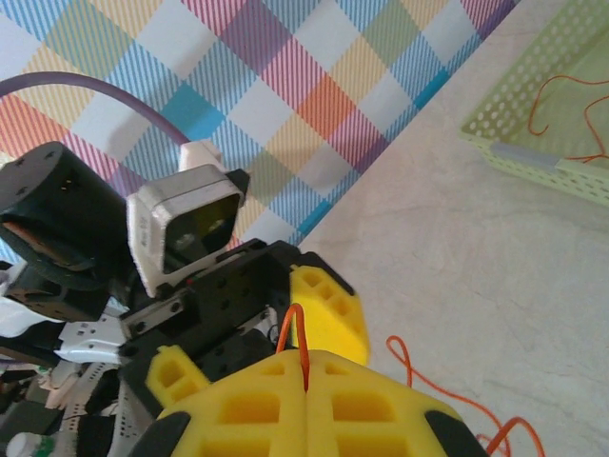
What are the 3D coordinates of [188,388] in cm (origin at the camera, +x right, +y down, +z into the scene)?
(-4.7, 6.8, 15.8)

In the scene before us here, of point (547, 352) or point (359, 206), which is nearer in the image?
point (547, 352)

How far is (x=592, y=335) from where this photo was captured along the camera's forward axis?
0.333 meters

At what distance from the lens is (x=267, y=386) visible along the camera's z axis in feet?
0.239

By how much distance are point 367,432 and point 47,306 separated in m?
0.287

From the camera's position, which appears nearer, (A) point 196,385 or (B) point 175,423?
(B) point 175,423

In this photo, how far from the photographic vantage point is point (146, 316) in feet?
0.614

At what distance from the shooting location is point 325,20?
0.622 metres

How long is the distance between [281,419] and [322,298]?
148mm

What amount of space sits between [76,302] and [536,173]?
469 mm

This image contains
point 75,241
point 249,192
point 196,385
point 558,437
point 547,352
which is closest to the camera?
point 196,385

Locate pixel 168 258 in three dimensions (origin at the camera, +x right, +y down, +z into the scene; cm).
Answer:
(-6.2, 1.4, 17.7)

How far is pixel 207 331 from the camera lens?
208 millimetres

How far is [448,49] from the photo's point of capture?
2.352ft

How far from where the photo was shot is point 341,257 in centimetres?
63.2

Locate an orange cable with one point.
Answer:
(301, 343)

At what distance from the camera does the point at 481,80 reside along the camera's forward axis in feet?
2.011

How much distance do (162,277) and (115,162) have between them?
51.0 cm
